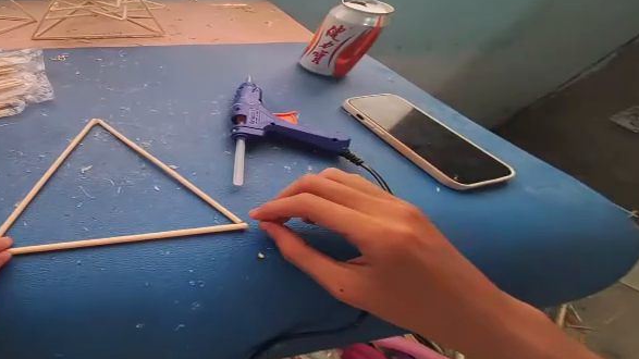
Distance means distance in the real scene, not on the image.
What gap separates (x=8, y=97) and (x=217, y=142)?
0.217 meters

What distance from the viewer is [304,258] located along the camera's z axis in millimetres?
250

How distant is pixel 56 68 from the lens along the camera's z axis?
0.996 feet

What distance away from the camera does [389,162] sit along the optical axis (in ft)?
1.306

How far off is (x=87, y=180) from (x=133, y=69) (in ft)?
0.676

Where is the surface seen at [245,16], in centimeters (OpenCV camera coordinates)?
(-9.5, -36.1, 55.3)

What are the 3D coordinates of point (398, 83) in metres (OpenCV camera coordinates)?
(0.101, -0.167, 0.527)

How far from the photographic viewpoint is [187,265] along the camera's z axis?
23.9 centimetres

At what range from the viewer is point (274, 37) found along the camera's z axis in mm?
529

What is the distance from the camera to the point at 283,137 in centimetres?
34.2

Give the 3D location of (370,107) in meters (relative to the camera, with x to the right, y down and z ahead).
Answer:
(0.055, -0.104, 0.434)

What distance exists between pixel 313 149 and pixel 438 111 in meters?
0.208

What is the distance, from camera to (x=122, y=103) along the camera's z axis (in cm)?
30.8

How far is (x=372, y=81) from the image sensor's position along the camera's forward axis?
51.3 centimetres

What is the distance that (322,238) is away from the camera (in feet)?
0.868
